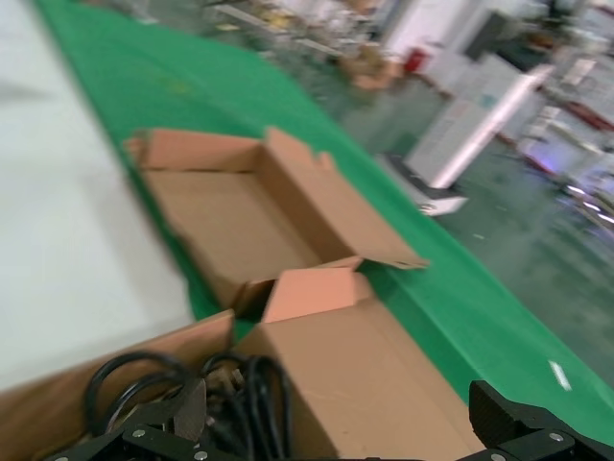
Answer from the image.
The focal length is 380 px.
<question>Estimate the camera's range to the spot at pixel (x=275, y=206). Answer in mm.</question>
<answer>558 mm</answer>
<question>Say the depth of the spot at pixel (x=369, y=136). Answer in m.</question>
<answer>3.678 m</answer>
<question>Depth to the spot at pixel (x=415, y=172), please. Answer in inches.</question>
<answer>102.5 in</answer>
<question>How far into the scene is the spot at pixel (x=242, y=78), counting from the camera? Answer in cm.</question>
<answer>86.5 cm</answer>
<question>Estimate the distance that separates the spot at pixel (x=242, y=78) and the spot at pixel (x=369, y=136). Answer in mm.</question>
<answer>2968 mm</answer>
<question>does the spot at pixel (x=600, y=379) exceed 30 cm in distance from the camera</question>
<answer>Yes</answer>
